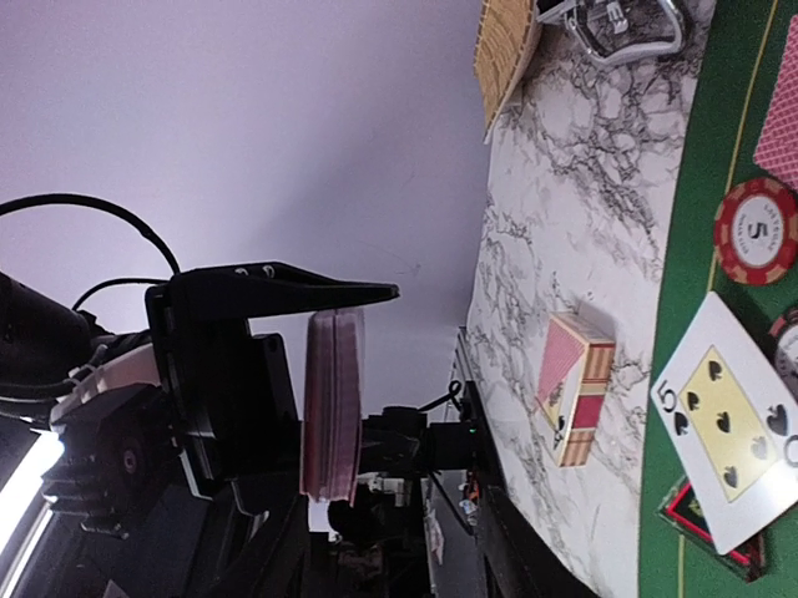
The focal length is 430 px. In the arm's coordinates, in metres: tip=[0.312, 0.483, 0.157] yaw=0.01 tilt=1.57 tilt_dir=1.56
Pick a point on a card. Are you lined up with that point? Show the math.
Card: at (727, 410)
Where the gripper would land, going straight down: (393, 513)
Gap right in the picture ≈ 0.004 m
Gap up in the picture ≈ 0.031 m
Picture right, in the arm's axes = (cos(yaw), sin(yaw)) = (cos(0.01), sin(0.01)) = (1.000, 0.010)
Picture up, in the arm's axes = (-sin(yaw), cos(yaw)) = (-0.010, 1.000)
Move = gap right * picture right + gap up * picture up = 0.004 * (1.000, 0.010) + 0.031 * (-0.010, 1.000) = (0.004, 0.031) m
New position = tip + move = (0.312, 0.483) + (0.004, 0.031) = (0.316, 0.514) m
Distance to move = sqrt(0.004^2 + 0.031^2) = 0.031 m
Lined up (within 0.02 m)? 0.031 >= 0.02, so no
